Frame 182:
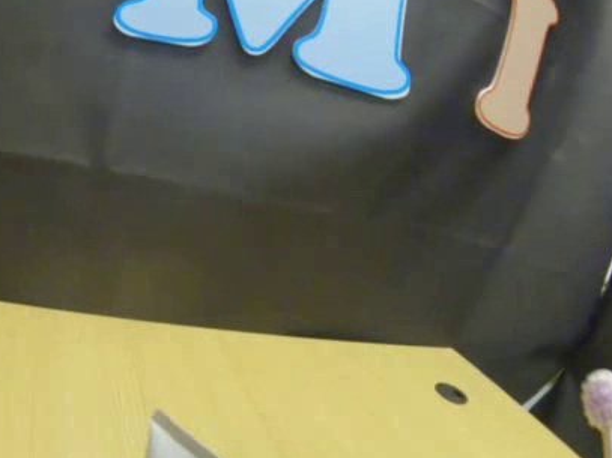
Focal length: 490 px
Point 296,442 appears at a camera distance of 0.527 m.
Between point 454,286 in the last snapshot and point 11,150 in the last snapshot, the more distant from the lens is point 454,286 in the last snapshot.
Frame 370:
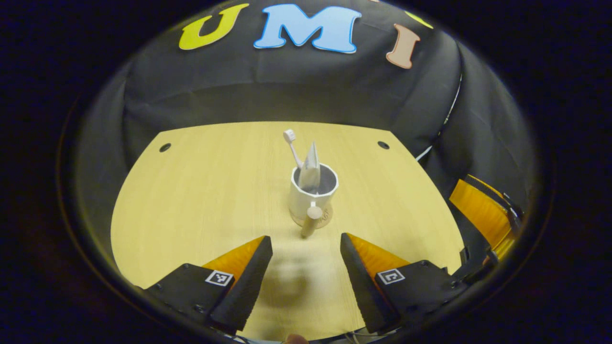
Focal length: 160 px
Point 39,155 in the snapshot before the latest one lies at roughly 0.634 m from the camera.
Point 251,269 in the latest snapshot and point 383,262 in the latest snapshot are 0.097 m apart.
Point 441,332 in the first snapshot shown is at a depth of 0.962 m.
